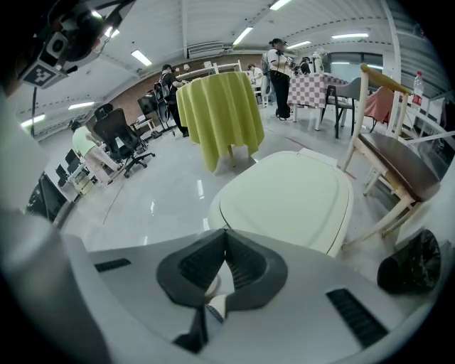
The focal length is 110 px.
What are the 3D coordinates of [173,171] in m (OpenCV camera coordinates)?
(-0.623, -0.083, 1.208)

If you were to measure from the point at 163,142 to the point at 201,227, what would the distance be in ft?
8.94

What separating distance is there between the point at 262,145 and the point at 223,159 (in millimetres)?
488

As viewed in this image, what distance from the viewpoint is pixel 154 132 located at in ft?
12.13

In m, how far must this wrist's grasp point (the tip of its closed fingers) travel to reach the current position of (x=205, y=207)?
0.64

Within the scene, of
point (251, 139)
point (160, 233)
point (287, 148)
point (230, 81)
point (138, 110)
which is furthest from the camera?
point (138, 110)

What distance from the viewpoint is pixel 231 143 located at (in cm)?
78.9

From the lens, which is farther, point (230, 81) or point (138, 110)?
point (138, 110)

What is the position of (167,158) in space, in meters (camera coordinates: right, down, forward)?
(-0.906, -0.298, 1.552)

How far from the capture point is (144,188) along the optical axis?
109.7 cm

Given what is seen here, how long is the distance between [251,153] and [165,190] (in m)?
0.88

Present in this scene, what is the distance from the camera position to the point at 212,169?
0.92 m

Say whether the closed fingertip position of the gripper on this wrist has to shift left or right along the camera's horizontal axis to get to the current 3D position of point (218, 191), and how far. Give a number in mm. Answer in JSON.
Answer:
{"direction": "left", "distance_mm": 47}

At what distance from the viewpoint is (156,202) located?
863mm

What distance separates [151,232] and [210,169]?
0.69 meters

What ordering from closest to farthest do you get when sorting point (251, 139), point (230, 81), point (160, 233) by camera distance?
1. point (230, 81)
2. point (160, 233)
3. point (251, 139)

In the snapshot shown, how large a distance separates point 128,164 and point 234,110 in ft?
6.49

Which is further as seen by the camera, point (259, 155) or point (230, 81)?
point (259, 155)

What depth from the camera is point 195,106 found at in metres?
0.63

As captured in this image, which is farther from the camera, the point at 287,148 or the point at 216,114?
the point at 287,148

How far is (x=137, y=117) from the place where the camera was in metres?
3.49

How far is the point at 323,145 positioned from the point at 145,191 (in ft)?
6.63

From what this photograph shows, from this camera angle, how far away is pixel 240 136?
2.394 ft

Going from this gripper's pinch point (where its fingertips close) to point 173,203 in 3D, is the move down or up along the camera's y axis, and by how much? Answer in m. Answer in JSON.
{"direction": "down", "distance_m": 0.157}

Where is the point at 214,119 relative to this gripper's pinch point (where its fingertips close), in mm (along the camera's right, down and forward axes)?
(-70, -441, 556)

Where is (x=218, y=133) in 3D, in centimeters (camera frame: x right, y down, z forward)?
(-4.6, -31.2, 71.6)

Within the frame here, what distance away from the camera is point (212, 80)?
20.38 inches
